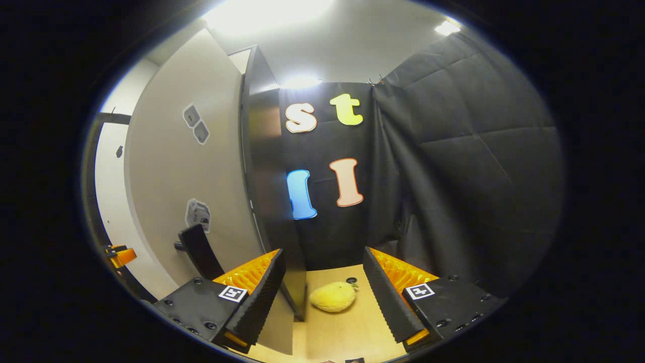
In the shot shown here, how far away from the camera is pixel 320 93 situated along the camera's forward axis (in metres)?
0.908

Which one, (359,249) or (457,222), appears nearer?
(457,222)

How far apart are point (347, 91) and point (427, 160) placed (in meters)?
0.759

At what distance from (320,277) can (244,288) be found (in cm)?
83.0

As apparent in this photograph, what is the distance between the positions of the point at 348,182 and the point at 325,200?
0.592 ft

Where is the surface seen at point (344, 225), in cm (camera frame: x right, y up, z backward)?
(12.4, -27.1, -91.8)

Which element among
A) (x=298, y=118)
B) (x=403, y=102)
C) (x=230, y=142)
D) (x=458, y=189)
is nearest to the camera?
(x=230, y=142)

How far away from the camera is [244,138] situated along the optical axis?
0.918 feet

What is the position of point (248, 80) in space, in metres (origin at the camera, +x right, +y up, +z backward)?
(-0.177, 0.279, -0.266)

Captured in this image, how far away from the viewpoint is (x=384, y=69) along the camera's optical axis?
827 millimetres

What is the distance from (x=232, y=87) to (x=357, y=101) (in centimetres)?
92.3

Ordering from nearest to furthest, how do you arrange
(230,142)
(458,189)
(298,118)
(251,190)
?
(230,142) → (251,190) → (458,189) → (298,118)

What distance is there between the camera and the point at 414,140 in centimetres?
67.0

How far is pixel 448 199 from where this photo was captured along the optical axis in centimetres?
52.6

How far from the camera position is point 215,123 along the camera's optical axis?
0.651 feet

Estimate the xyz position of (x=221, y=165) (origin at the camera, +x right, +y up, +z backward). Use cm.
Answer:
(-16.5, 3.6, -22.0)

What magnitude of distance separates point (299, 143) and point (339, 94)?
0.510 m

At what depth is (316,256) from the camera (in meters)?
0.887

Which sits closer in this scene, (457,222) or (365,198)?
(457,222)

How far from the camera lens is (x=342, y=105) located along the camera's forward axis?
921mm

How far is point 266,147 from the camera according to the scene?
0.403 metres

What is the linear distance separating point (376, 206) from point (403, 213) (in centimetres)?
17.6

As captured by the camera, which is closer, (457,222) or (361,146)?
(457,222)
